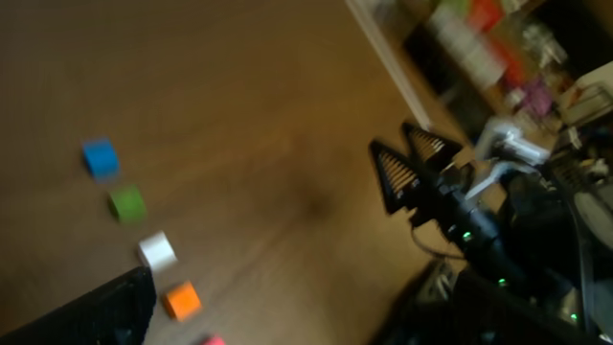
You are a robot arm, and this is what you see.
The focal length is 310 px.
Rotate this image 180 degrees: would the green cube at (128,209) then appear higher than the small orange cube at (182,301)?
no
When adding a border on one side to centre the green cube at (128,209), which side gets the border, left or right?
left
